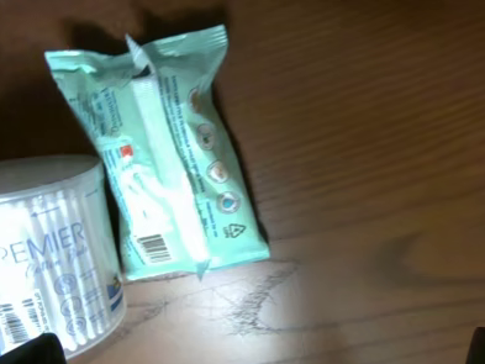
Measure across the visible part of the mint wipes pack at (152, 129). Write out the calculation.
Physical span ≈ 12.1 cm
Opposite edges: (135, 42), (180, 271)
Span in pixels = √((180 - 135)² + (271 - 42)²) = 233 px
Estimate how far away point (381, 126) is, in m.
0.23
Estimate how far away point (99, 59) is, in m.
0.19
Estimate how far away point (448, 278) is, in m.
0.26
